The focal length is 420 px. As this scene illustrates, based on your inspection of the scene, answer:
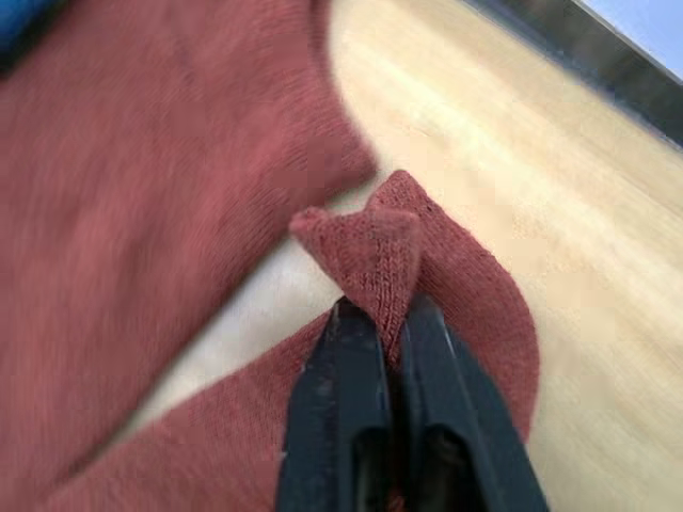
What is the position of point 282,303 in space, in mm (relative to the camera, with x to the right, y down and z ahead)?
(-15, 12, 105)

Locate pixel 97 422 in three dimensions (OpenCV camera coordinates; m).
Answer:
(-0.056, 0.038, 0.094)

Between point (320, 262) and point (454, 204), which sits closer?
point (320, 262)

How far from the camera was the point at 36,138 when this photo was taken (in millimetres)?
112

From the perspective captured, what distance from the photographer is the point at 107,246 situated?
0.103m

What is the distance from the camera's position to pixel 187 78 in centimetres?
11.5

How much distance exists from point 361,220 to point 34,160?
92mm

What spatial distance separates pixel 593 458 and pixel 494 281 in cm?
5.5

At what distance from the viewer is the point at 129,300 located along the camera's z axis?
0.101 metres

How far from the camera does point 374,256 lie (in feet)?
0.262

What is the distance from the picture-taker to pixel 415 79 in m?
0.125

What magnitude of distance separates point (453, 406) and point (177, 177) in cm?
8.6

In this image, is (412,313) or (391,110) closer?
(412,313)

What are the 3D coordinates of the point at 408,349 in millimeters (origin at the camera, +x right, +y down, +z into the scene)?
(11, 16, 70)

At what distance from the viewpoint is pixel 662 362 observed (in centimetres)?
11.3

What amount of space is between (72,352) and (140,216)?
0.118 feet

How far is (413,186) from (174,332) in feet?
0.236

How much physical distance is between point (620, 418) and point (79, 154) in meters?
0.160

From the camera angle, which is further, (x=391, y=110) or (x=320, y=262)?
(x=391, y=110)

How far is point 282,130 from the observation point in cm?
11.0

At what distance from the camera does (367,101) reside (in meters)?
0.121
